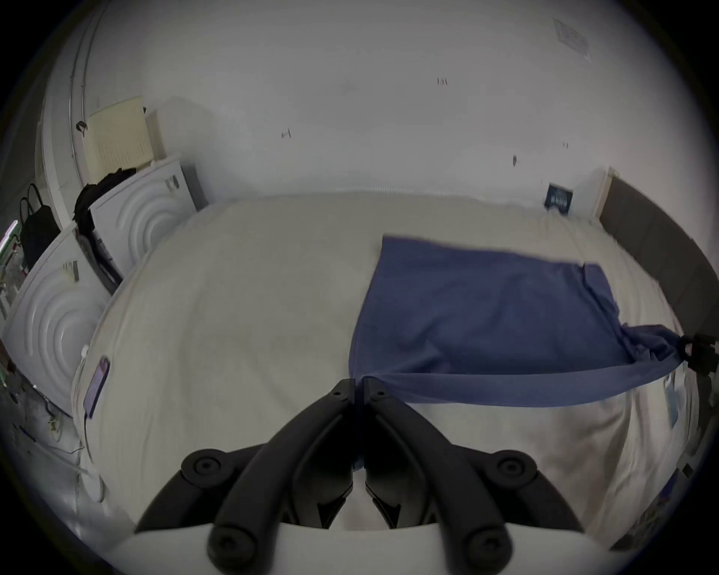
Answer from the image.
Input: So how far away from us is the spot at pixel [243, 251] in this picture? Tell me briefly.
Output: Around 46 centimeters.
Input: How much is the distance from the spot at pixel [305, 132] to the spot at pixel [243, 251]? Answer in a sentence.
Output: I'd say 67 centimeters.
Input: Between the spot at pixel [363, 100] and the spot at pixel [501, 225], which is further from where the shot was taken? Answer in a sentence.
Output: The spot at pixel [363, 100] is more distant.
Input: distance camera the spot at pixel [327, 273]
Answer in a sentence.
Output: Its depth is about 37 centimeters.
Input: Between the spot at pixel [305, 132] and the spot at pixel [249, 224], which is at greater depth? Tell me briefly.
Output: Probably the spot at pixel [305, 132].
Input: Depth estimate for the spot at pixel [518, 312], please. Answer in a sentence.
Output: I'd estimate 27 centimeters.
